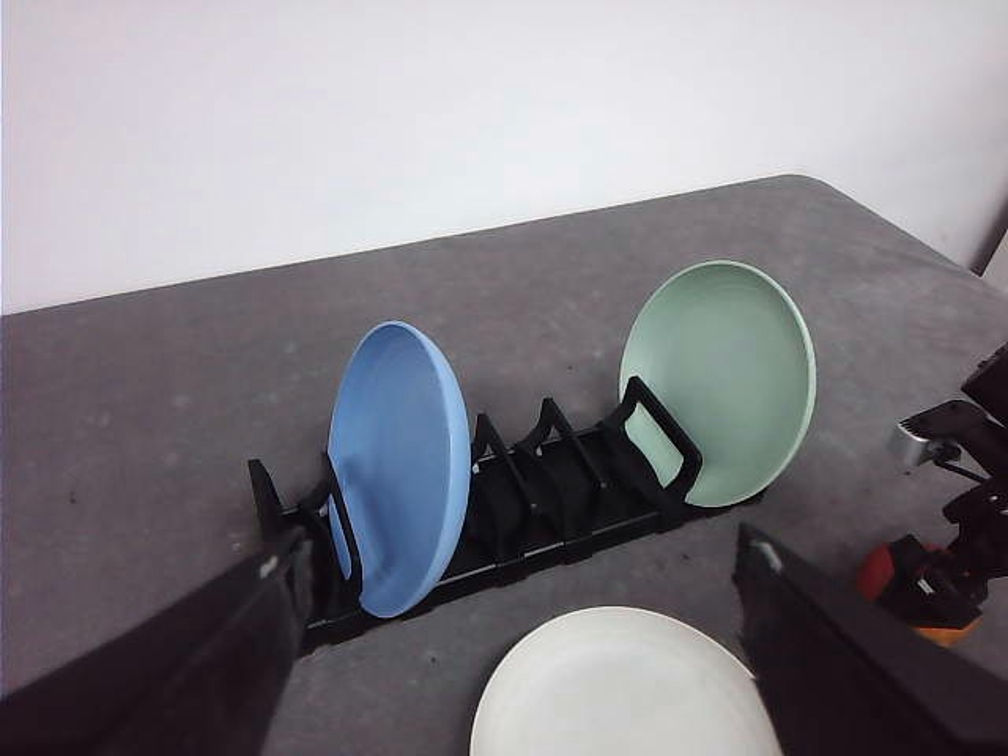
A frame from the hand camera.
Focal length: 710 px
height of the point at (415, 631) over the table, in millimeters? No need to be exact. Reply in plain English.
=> Its height is 0 mm.
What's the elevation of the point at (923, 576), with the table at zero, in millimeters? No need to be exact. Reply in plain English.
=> Its height is 89 mm.
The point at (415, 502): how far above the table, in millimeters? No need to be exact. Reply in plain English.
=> It's 90 mm up.
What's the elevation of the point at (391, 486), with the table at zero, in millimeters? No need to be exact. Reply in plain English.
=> It's 68 mm up.
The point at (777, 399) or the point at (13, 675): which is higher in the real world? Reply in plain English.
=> The point at (777, 399) is higher.
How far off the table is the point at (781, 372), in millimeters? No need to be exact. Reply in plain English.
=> Its height is 140 mm.
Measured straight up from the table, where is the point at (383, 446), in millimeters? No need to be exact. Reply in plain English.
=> It's 78 mm up.
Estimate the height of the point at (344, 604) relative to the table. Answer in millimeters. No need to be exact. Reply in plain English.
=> Its height is 24 mm.
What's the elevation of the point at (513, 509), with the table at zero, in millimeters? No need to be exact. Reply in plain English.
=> It's 31 mm up.
